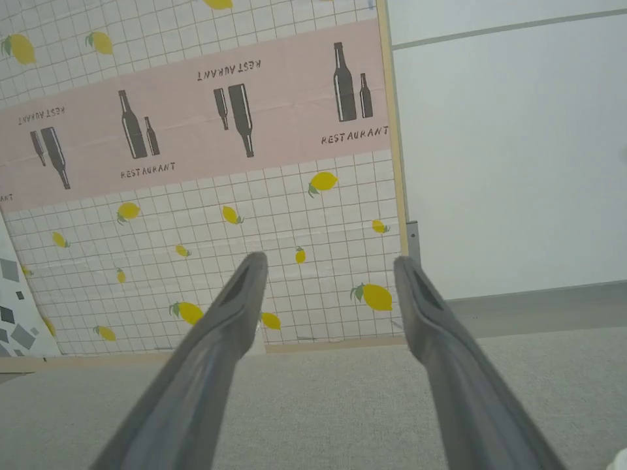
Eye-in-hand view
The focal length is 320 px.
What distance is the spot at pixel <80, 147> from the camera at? 0.877 metres
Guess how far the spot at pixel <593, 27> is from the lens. 0.766 metres
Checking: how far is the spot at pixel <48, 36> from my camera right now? 0.807 metres
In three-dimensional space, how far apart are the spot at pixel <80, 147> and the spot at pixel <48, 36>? 0.288 metres
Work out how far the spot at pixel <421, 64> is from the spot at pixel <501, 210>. 0.466 metres
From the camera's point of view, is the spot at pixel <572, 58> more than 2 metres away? No
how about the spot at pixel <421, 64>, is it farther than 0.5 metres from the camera Yes
